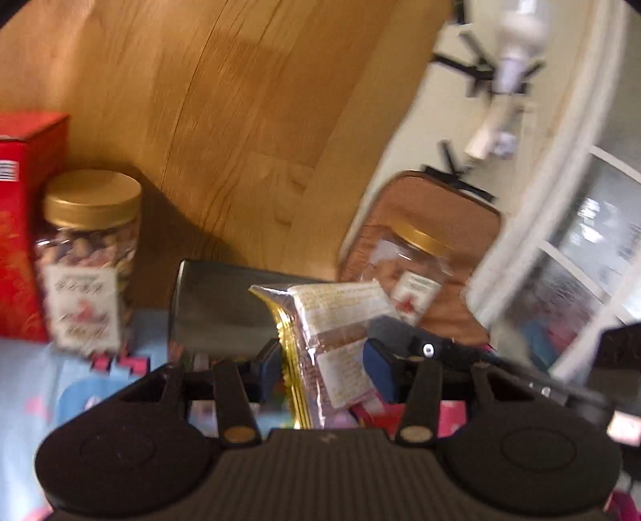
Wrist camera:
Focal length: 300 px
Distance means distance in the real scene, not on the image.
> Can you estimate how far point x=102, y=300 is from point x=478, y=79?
0.537 m
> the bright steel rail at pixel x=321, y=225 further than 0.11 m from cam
I don't see the bright steel rail anywhere in the frame.
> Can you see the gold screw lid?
yep
